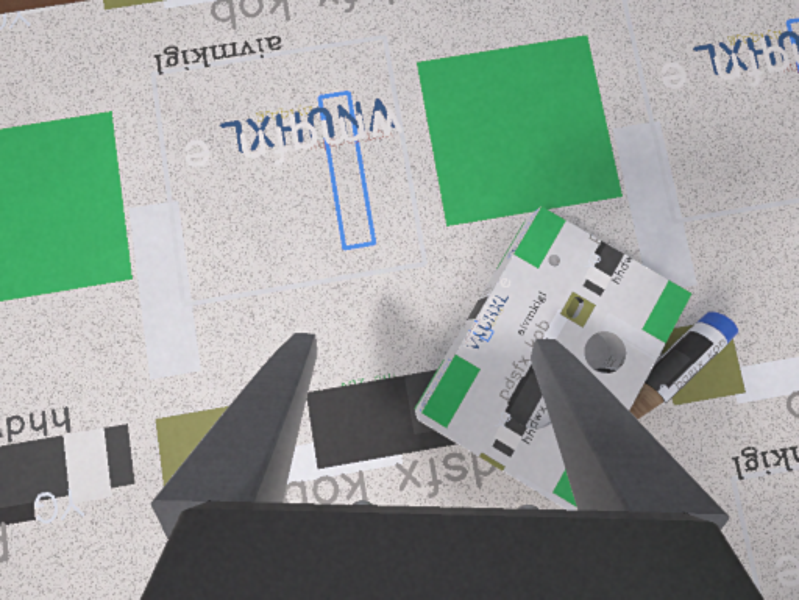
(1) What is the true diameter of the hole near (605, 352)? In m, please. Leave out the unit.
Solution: 0.022
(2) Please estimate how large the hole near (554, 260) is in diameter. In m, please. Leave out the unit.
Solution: 0.006
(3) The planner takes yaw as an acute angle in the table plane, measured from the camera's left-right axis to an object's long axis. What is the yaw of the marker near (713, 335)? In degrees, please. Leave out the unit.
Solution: 42
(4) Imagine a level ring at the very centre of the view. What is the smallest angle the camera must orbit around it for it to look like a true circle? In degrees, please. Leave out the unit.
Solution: 5
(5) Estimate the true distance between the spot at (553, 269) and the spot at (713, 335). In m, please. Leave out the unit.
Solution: 0.102
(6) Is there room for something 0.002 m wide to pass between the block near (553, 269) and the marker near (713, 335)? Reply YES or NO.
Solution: YES
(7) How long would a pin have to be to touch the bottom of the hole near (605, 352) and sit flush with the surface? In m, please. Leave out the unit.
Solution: 0.019
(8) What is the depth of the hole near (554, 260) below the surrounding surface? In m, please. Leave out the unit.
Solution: 0.006
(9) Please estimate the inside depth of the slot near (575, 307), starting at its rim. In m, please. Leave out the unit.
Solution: 0.006
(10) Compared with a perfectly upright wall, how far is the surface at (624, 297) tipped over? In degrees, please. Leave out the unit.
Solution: 90
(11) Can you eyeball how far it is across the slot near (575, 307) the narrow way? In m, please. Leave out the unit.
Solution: 0.007
